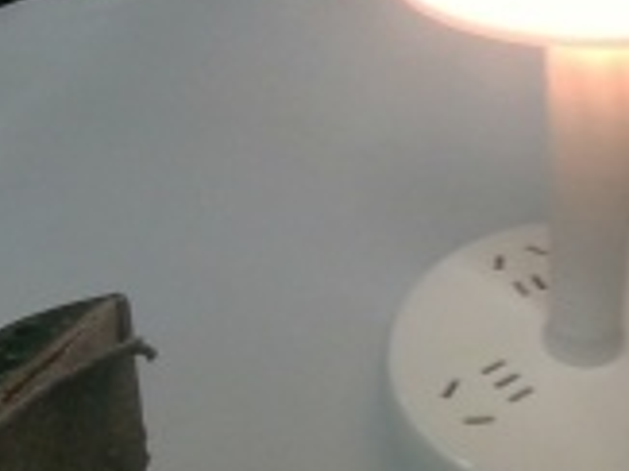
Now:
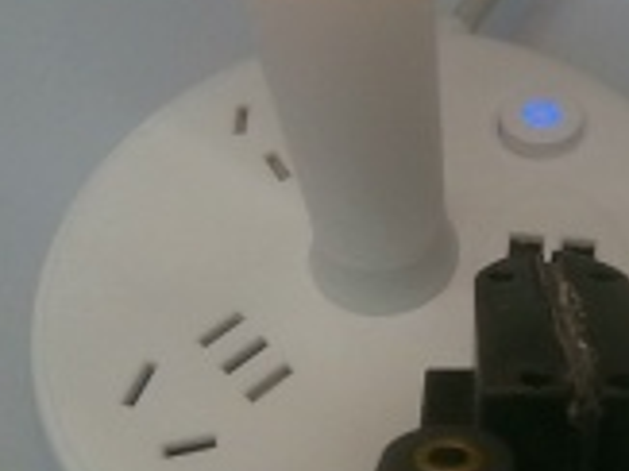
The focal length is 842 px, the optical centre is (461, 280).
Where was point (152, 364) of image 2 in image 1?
[456, 380]
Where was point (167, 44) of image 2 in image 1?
[432, 221]
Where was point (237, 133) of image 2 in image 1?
[496, 269]
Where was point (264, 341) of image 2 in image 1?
[517, 374]
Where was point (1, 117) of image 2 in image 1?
[332, 255]
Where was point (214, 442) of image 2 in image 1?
[492, 420]
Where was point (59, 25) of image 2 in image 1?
[364, 204]
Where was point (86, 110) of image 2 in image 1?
[383, 255]
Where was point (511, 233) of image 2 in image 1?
out of view
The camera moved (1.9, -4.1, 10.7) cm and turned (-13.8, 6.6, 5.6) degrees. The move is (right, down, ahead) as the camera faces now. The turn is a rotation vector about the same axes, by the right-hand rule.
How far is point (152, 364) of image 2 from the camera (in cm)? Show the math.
Same point in image 1: (456, 380)
Lens distortion: small
Without the rotation = (456, 380) rotated by (13.8, -6.6, -5.6) degrees = (358, 181)
Disparity in x = 358 - 152 = 206 px
Pixels from centre = 358 - 461 = -103 px
Depth = (focal length * move right - pixels from centre * move ahead) / disparity = (842 * 1.9 - (-103) * 10.7) / 206 = (1599.8 - (-1102.1)) / 206 = 2701.9 / 206 = 13.1 cm
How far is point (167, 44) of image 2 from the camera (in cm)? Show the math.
Same point in image 1: (432, 221)
Lens distortion: small
Without the rotation = (432, 221) rotated by (13.8, -6.6, -5.6) degrees = (314, 16)
Disparity in x = 314 - 167 = 147 px
Pixels from centre = 314 - 461 = -147 px
Depth = (focal length * move right - pixels from centre * move ahead) / disparity = (842 * 1.9 - (-147) * 10.7) / 147 = (1599.8 - (-1572.9)) / 147 = 3172.7 / 147 = 21.6 cm
